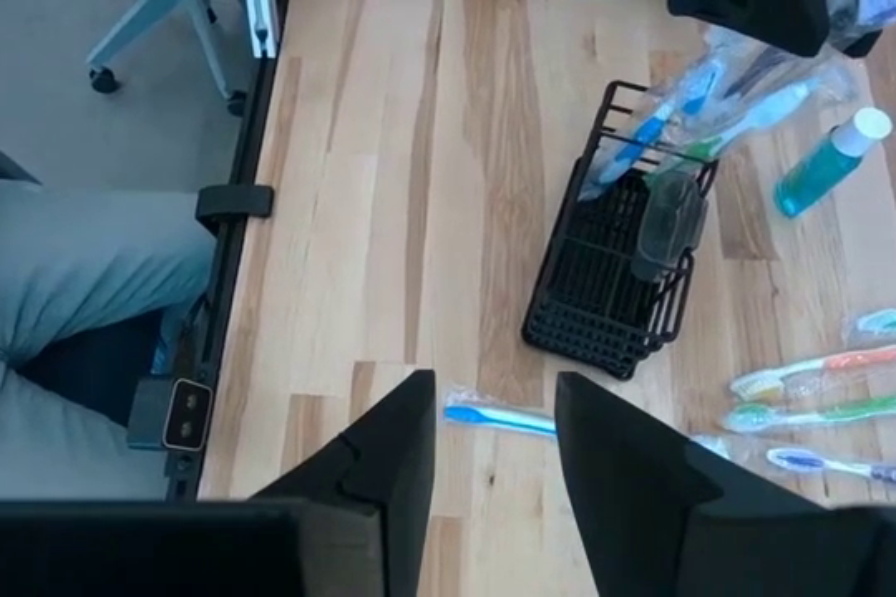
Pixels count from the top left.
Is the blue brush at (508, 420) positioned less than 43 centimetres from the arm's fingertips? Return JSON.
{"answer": true}

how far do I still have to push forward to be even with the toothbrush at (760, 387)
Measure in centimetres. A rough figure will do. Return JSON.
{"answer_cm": 22}

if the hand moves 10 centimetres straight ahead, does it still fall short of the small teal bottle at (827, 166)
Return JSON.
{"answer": true}

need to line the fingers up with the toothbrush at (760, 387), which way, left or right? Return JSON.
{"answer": "right"}

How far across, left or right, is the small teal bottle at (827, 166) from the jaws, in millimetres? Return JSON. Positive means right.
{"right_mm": 242}

